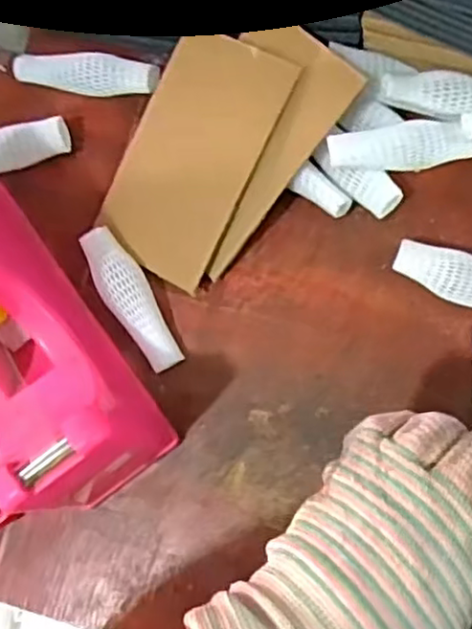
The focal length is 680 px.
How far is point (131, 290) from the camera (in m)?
0.38
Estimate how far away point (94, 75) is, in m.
0.40
